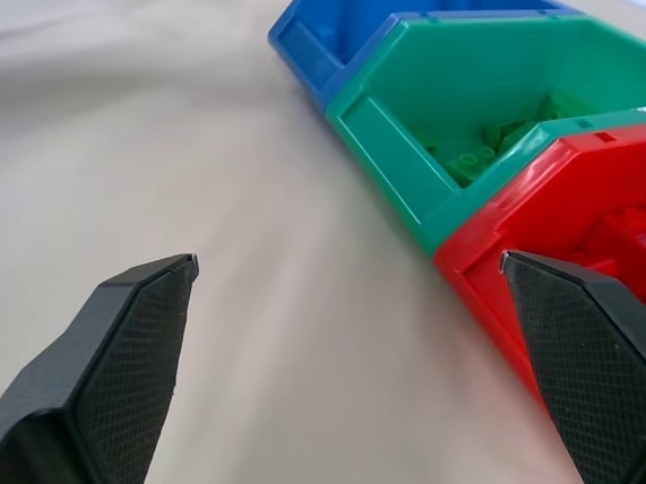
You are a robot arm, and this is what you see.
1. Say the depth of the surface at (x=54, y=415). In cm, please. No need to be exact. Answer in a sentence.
That's 5 centimetres.
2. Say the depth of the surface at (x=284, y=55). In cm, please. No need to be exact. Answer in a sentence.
That's 31 centimetres.
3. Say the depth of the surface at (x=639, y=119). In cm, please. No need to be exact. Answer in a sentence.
That's 18 centimetres.
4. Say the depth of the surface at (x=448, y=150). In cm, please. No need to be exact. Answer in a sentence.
That's 28 centimetres.
